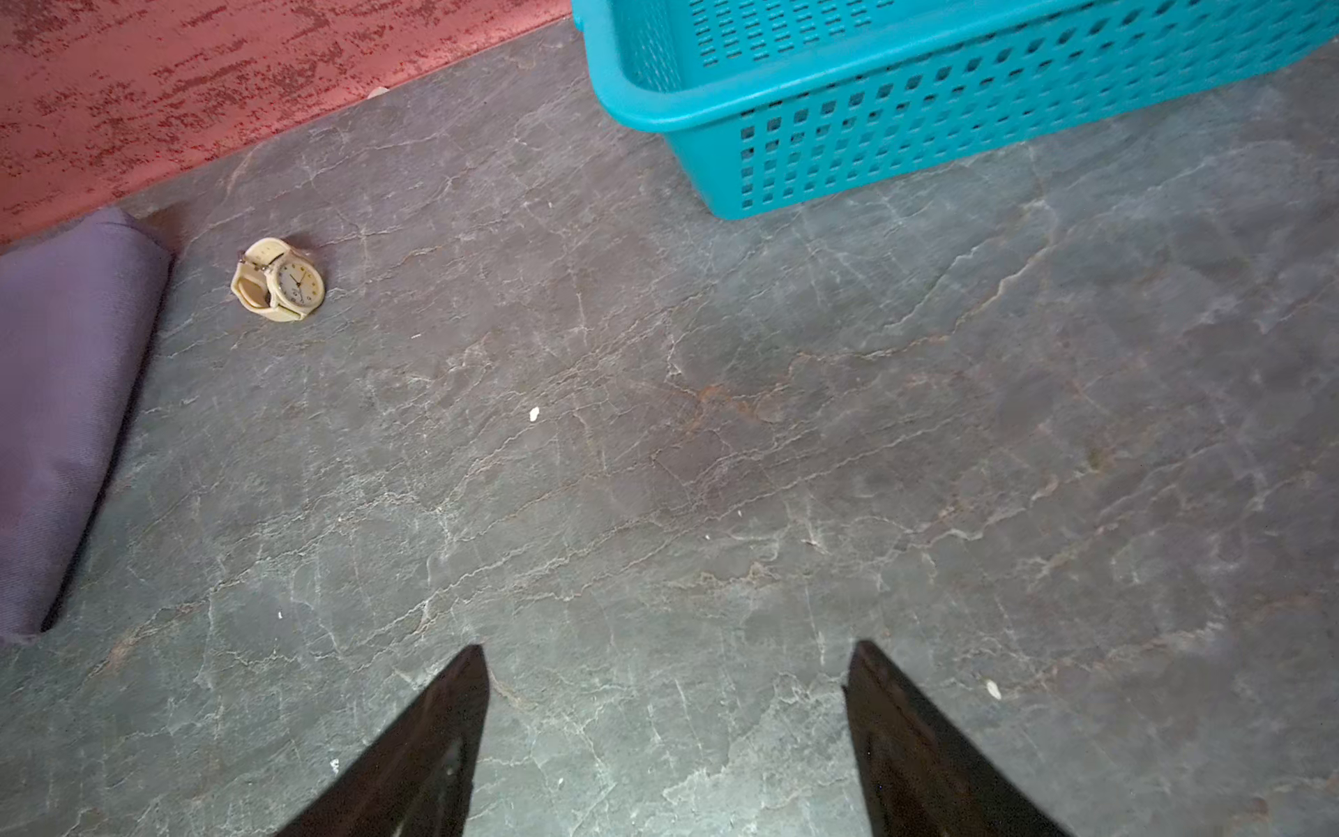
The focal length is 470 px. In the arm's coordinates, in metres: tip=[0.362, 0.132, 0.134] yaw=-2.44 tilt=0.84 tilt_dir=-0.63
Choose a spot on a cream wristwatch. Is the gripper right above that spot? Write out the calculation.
Cream wristwatch: at (276, 280)
Spot straight below the gripper: (728, 626)
Offset right in the image ≈ -0.261 m
Offset up in the image ≈ 0.180 m
Image right, in the arm's axes = (cos(yaw), sin(yaw)) = (cos(-2.44), sin(-2.44)) = (-0.764, -0.645)
Image up, in the arm's axes = (-sin(yaw), cos(yaw)) = (0.645, -0.764)
Move = offset right * image right + offset up * image up = -0.261 * (-0.764, -0.645) + 0.180 * (0.645, -0.764) = (0.316, 0.031) m
New position = tip + move = (0.362, 0.132) + (0.316, 0.031) = (0.678, 0.163) m
Length of the move = sqrt(0.316^2 + 0.031^2) = 0.318 m
Lined up (within 0.02 m)? 0.318 >= 0.02, so no
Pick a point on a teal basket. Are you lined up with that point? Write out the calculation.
Teal basket: at (839, 71)
Spot straight below the gripper: (728, 626)
Offset right in the image ≈ 0.056 m
Offset up in the image ≈ 0.159 m
Image right, in the arm's axes = (cos(yaw), sin(yaw)) = (cos(-2.44), sin(-2.44)) = (-0.764, -0.645)
Image up, in the arm's axes = (-sin(yaw), cos(yaw)) = (0.645, -0.764)
Move = offset right * image right + offset up * image up = 0.056 * (-0.764, -0.645) + 0.159 * (0.645, -0.764) = (0.060, -0.158) m
New position = tip + move = (0.362, 0.132) + (0.060, -0.158) = (0.422, -0.026) m
Length of the move = sqrt(0.060^2 + (-0.158)^2) = 0.169 m
Lined up (within 0.02 m)? 0.169 >= 0.02, so no
